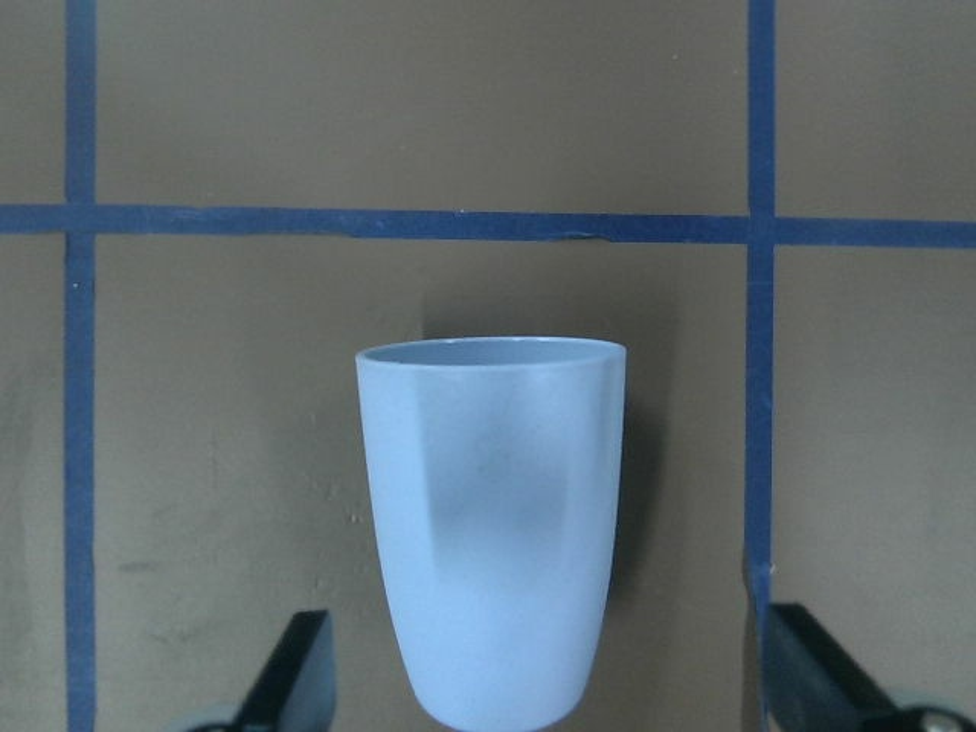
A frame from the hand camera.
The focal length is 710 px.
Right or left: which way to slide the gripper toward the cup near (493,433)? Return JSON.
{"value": "left"}

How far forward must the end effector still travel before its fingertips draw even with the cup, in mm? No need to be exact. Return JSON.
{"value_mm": 23}

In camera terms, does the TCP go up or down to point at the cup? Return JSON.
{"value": "up"}

